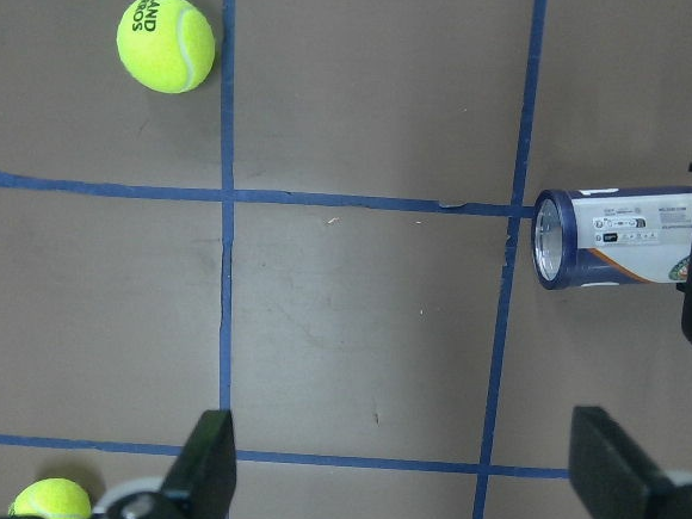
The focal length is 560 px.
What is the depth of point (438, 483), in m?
0.514
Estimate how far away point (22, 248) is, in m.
0.469
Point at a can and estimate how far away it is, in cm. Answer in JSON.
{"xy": [599, 236], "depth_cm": 38.0}
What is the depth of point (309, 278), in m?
0.473
